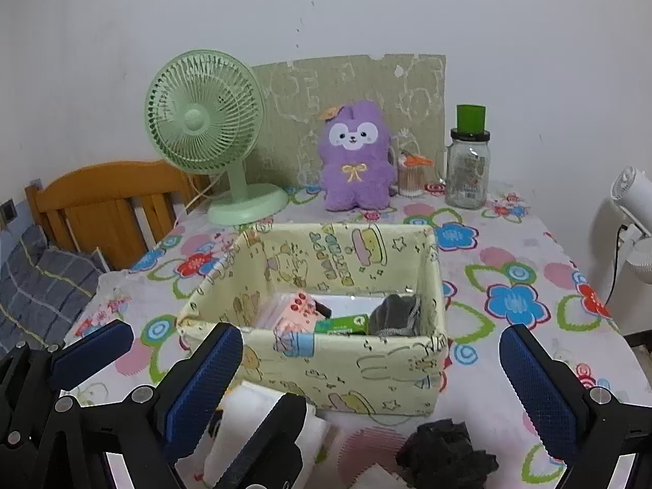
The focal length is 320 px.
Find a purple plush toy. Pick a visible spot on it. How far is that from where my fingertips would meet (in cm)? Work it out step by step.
Where the fingertips would meet: at (372, 324), depth ~ 12.9 cm
Purple plush toy: at (356, 177), depth ~ 55.3 cm
Forward = object depth - fingertip depth = 55.3 - 12.9 = 42.4 cm
Right of the fingertips ~ -2.4 cm
Down from the fingertips ~ -14.0 cm
Straight-line distance = sqrt(forward**2 + right**2 + down**2) = sqrt(42.4**2 + (-2.4)**2 + (-14.0)**2) = 44.7 cm
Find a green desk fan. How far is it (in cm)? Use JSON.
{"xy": [204, 104], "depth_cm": 41.2}
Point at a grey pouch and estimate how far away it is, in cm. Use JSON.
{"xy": [397, 315], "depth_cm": 26.4}
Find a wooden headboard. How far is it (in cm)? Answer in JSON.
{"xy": [96, 214], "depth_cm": 72.8}
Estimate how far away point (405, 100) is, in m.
0.61
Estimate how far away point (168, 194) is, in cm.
71.5
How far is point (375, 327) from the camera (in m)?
0.27
